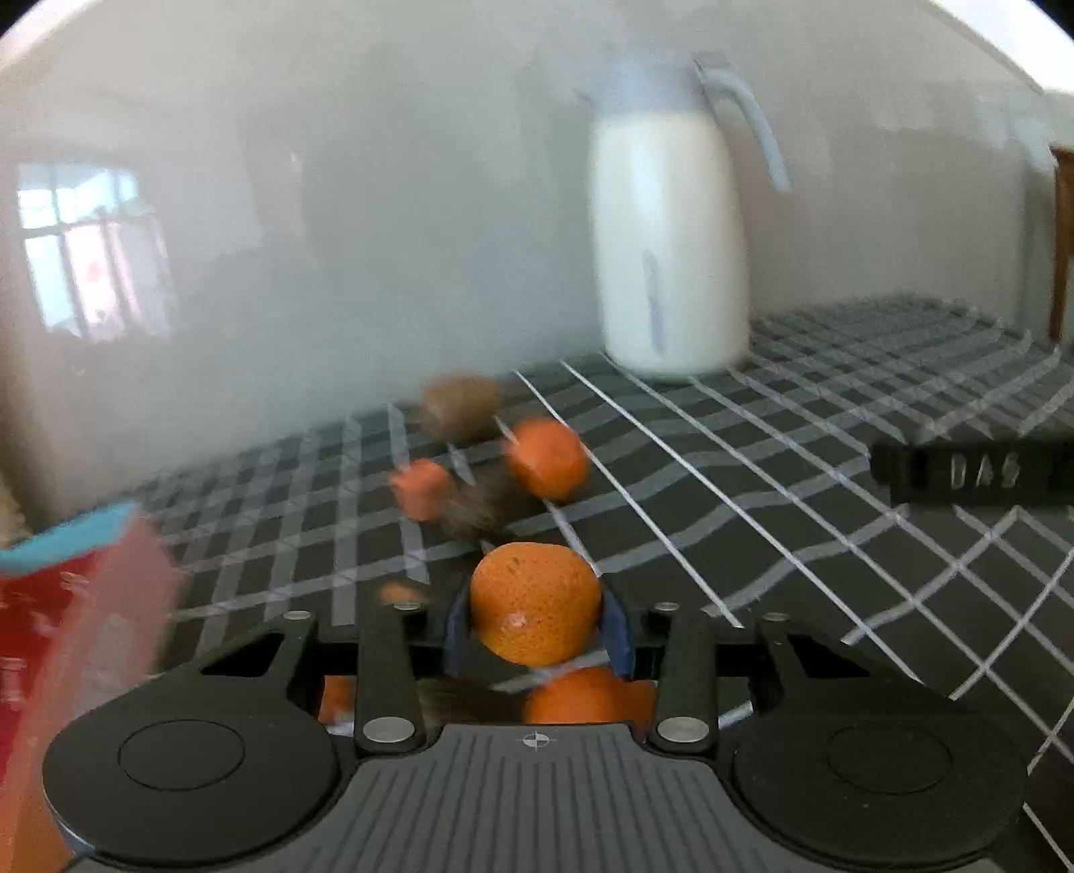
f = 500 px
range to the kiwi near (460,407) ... 32.9 centimetres
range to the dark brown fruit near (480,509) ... 23.6 centimetres
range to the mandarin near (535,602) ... 12.1 centimetres
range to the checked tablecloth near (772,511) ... 23.1 centimetres
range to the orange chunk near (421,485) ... 27.0 centimetres
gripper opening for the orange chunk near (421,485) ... 3.5 centimetres
